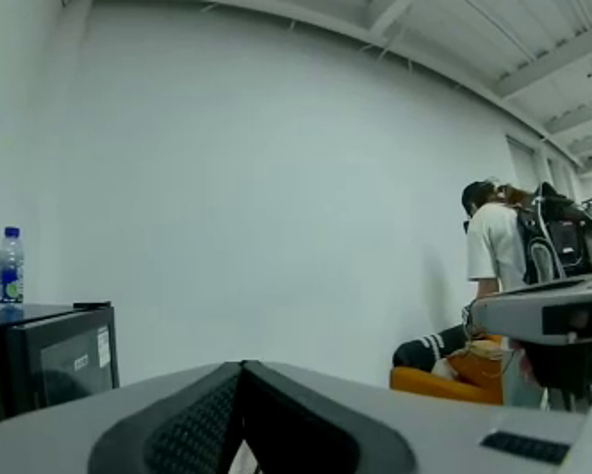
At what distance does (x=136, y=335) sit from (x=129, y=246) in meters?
0.382

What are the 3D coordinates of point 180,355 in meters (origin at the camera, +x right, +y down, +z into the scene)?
(-0.468, 0.513, 1.020)

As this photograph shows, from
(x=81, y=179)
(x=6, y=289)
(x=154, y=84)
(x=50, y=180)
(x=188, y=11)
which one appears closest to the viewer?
(x=6, y=289)

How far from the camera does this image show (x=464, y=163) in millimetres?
2119

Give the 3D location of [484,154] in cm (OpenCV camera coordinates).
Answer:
(180.3, -74.7, 232.3)

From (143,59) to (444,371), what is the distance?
227.3cm

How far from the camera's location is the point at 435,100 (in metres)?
2.149

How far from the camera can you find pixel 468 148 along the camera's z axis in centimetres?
219.9

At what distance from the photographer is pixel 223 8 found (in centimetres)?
143.1

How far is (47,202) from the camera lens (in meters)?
0.814

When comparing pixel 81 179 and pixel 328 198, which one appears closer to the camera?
pixel 81 179

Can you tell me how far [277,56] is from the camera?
151.5 centimetres

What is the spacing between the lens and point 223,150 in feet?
4.089

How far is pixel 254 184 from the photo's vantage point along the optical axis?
1.284 meters

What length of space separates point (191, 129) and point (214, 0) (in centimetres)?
99.4

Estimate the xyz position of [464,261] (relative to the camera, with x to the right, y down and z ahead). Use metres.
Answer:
(1.219, 0.178, 1.865)

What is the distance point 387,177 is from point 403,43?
1.202 m

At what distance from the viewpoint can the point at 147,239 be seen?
102.9 cm

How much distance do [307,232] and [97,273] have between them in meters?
0.994

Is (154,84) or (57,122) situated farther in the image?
(154,84)

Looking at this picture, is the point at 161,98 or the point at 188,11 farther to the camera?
the point at 188,11

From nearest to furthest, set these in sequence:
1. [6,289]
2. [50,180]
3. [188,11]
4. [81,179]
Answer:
[6,289] → [50,180] → [81,179] → [188,11]

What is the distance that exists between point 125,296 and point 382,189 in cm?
149.8
